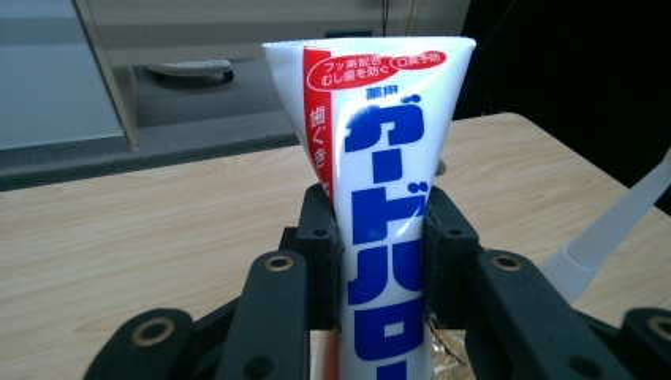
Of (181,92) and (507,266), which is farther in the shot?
(181,92)

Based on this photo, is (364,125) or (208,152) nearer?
(364,125)

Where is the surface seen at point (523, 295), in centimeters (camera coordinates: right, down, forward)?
(3.3, 1.9, 6.0)

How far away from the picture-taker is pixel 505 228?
0.384 metres

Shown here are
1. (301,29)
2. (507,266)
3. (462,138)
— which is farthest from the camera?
(301,29)

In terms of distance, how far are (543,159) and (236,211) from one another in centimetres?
43.5

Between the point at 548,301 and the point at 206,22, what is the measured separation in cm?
130.1

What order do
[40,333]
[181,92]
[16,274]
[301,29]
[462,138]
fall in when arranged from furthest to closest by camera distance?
[181,92] → [301,29] → [462,138] → [16,274] → [40,333]

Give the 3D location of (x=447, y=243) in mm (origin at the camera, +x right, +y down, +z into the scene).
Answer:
(25, 12, 75)

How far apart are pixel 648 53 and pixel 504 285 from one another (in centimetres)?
128.5

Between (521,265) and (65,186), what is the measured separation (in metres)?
0.436

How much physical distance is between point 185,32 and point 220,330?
1.283 metres

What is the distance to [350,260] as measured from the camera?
84 mm

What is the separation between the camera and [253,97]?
1617 mm

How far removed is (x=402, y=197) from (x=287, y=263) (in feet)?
0.107

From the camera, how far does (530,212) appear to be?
16.04 inches

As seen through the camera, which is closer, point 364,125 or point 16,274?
point 364,125

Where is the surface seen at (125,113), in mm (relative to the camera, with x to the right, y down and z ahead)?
(-735, -269, 1200)

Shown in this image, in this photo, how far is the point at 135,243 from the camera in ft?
1.045

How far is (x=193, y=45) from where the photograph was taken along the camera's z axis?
45.80 inches

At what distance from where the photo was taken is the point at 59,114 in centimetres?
110.8

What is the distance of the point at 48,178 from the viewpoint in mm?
1138

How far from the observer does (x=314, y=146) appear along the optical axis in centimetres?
8.5
